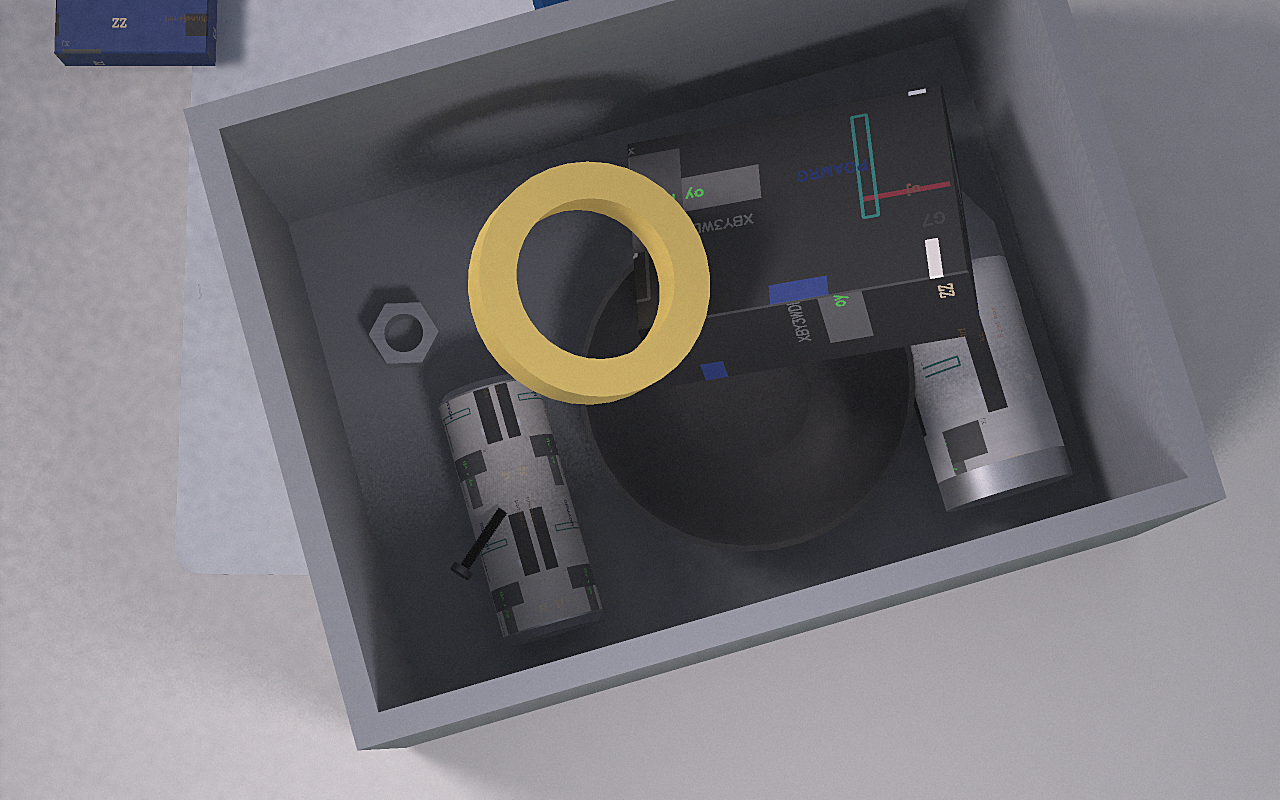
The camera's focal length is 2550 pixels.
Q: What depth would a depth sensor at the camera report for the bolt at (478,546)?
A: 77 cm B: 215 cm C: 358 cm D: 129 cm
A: D
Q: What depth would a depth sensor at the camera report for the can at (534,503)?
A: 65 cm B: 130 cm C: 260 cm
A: B
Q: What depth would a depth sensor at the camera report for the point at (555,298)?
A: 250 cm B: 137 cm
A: B
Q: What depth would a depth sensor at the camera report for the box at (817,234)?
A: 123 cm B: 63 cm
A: A
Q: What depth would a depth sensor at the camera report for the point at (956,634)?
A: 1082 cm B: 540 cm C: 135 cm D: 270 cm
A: C
